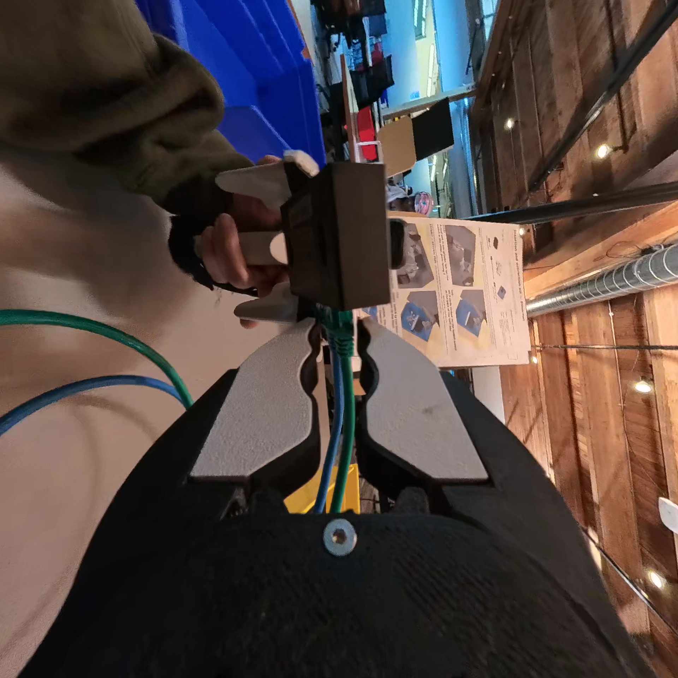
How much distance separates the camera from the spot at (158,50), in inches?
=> It's 6.5 inches away.
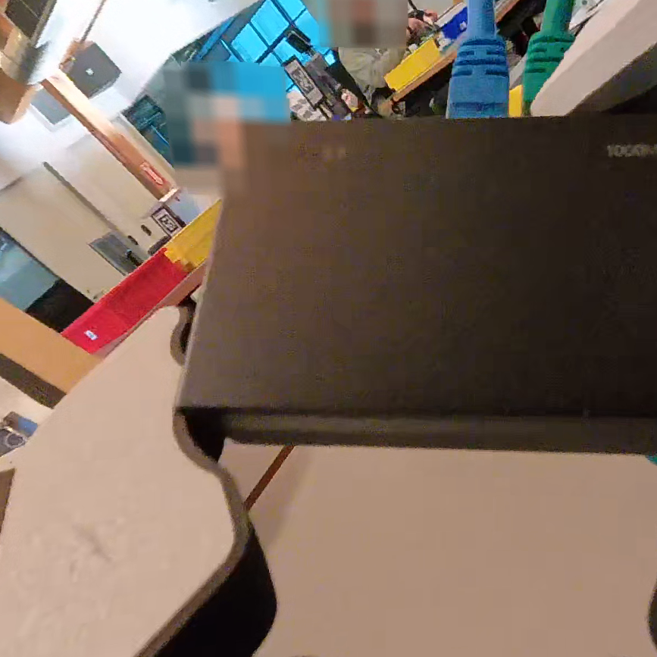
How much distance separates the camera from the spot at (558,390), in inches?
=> It's 3.1 inches away.
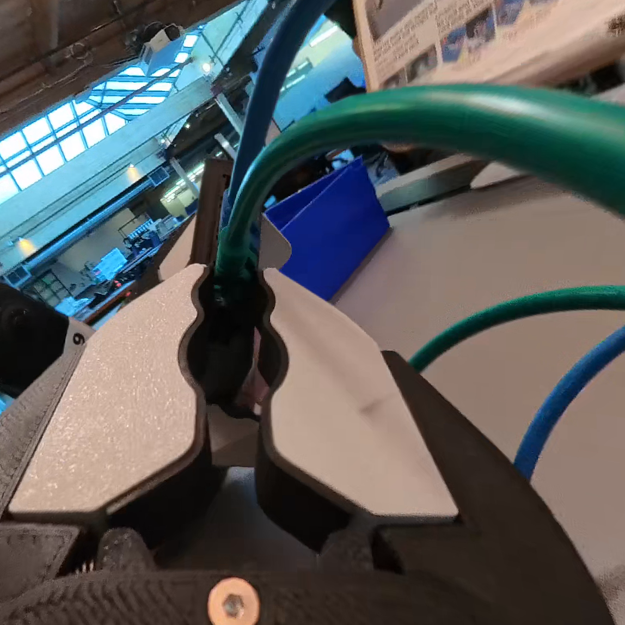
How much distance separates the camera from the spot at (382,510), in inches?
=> It's 2.7 inches away.
